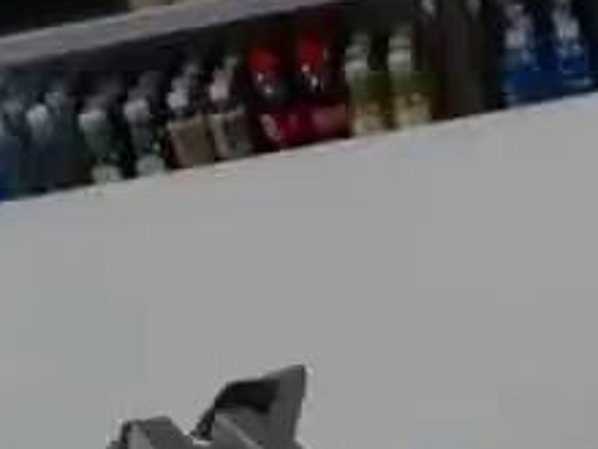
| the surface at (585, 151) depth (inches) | 21.5 |
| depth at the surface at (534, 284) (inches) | 17.4 |
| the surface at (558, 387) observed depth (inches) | 14.8 |
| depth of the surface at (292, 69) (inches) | 57.8 |
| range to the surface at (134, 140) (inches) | 60.1 |
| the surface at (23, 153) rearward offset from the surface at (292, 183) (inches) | 37.0 |
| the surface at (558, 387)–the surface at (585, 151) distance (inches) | 8.6 |
